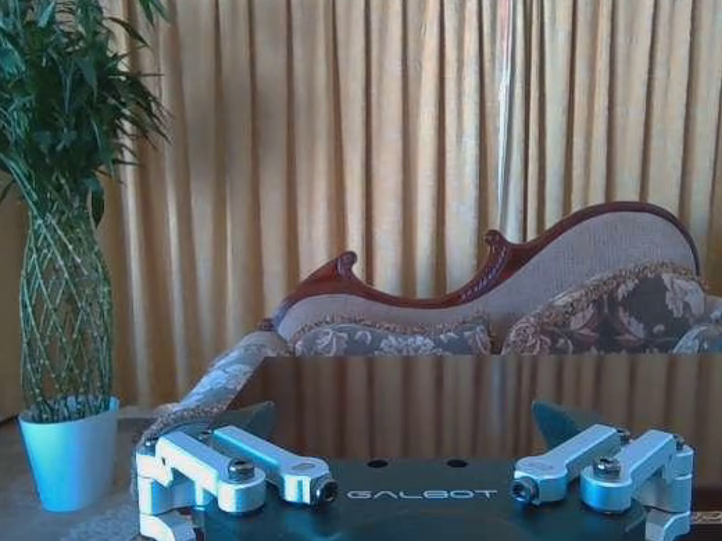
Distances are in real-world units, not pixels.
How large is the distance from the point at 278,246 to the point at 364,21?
3.635 feet

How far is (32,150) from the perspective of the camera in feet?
6.033

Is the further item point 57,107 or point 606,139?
point 606,139

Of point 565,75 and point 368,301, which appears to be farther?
point 565,75

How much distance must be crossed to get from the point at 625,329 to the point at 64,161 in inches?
77.79

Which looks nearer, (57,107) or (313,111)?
(57,107)

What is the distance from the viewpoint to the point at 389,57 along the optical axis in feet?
8.293

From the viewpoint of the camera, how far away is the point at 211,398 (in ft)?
4.406

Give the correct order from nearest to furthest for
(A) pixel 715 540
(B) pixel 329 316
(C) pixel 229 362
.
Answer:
(A) pixel 715 540
(C) pixel 229 362
(B) pixel 329 316

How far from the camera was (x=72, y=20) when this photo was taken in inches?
79.75

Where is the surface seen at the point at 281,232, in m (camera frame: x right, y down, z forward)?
(-0.380, -0.181, 2.645)

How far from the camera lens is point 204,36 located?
2530 millimetres

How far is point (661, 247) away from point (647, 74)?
103.3 cm

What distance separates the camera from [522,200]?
2595mm

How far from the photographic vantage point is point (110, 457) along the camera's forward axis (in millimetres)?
2071

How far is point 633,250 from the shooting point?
2002 mm

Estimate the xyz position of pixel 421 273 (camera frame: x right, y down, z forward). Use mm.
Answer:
(295, 19, 2651)

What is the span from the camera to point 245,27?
2522 millimetres

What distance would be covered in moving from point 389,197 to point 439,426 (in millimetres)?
2012

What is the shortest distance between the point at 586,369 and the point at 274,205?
78.83 inches

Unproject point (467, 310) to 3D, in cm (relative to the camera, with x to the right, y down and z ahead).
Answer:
(40.0, 15.0, 204.1)

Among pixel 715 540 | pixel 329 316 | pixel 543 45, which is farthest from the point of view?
pixel 543 45

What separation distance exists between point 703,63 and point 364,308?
201.9 centimetres
